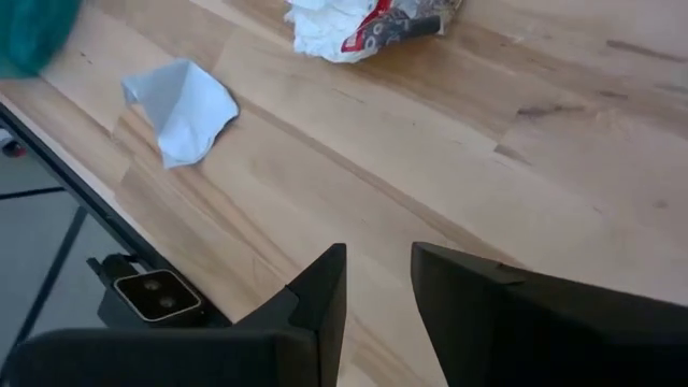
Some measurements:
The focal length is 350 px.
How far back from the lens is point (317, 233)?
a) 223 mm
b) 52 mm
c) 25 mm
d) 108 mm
a
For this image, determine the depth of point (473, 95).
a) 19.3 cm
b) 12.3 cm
a
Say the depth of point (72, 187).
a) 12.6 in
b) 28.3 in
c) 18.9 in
a
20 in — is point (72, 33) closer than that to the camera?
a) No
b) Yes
b
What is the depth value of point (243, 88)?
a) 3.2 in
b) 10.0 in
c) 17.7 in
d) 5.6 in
b
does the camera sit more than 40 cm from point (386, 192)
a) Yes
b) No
b
